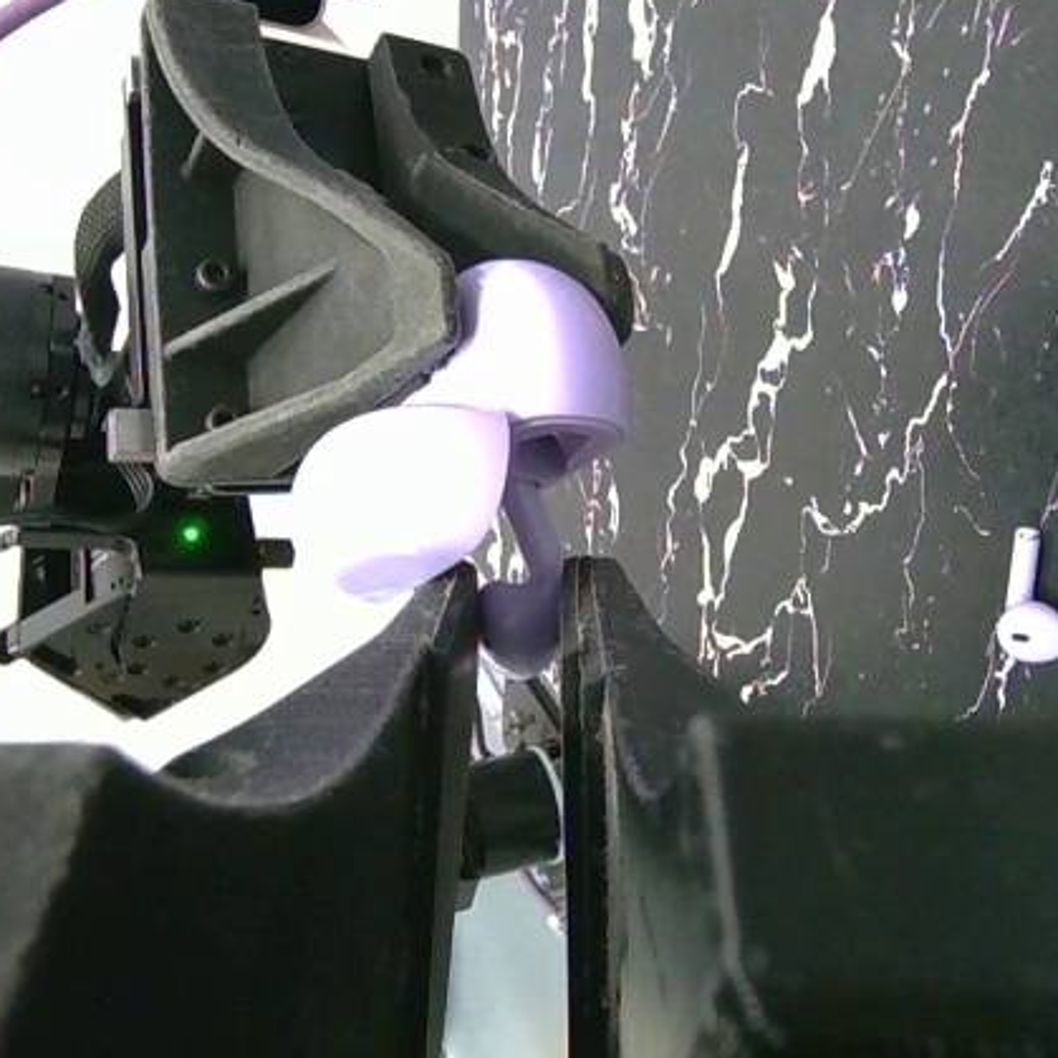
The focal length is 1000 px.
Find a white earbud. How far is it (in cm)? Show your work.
Position in the image: (1034, 635)
Endpoints: (1032, 529), (1032, 662)
Apparent size = 662 - 529 = 133 px
True size ≈ 3.3 cm
Depth = focal length × true size / apparent size = 1000 × 3.3 / 133 = 24.8 cm
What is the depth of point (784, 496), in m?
0.352
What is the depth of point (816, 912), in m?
0.030
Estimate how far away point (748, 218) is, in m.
0.357
